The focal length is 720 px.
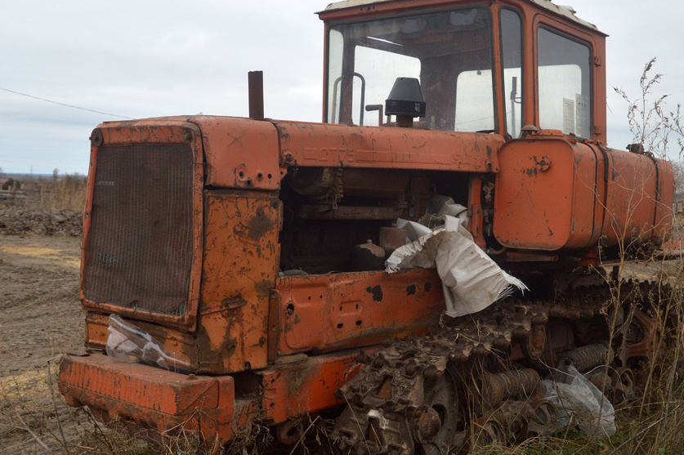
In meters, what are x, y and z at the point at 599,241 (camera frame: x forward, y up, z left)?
(4.52, -0.09, -1.65)

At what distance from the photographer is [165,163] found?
3370 mm

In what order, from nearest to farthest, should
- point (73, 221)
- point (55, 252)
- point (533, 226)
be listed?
point (533, 226) < point (55, 252) < point (73, 221)

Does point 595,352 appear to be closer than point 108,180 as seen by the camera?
No

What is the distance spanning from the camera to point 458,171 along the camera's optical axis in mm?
4280

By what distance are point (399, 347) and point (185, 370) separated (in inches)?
41.1

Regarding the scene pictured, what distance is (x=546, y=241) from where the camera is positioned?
420 cm

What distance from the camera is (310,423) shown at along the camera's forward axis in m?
3.50

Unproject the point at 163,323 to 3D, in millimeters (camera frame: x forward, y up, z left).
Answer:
(3411, -455, 842)

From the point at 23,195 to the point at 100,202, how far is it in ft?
79.3

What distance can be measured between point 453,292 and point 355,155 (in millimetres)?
966

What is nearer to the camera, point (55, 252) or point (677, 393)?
point (677, 393)

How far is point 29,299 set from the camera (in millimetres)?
9628

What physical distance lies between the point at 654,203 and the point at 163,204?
357cm

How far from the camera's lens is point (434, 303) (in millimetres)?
4174

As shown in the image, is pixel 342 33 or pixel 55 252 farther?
pixel 55 252

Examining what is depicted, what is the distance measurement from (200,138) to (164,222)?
461 millimetres

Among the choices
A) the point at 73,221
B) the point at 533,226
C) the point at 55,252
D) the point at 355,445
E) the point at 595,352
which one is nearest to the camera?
the point at 355,445

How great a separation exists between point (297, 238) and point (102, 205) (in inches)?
40.4

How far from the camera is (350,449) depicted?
10.8 ft

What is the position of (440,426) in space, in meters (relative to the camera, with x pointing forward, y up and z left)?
(3.76, -1.06, -0.52)

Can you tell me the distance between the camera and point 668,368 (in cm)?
480

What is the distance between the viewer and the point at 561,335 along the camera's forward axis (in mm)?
4888
